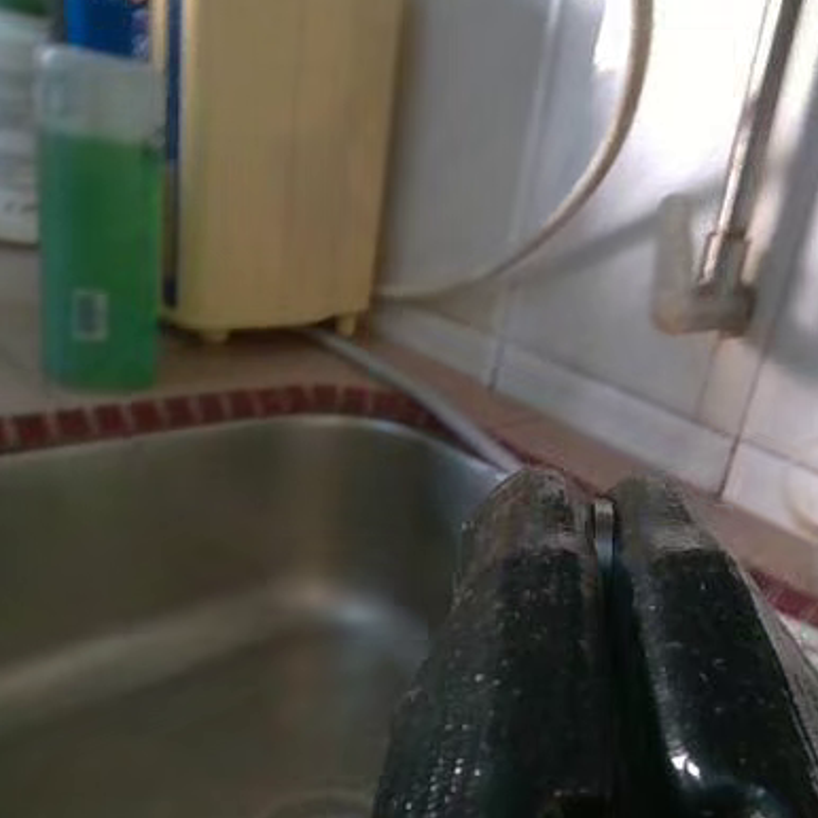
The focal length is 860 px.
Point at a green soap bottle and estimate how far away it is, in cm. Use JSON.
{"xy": [102, 111], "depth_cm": 42.1}
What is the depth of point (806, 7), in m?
0.424
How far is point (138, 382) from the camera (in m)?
0.480
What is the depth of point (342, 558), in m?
0.558
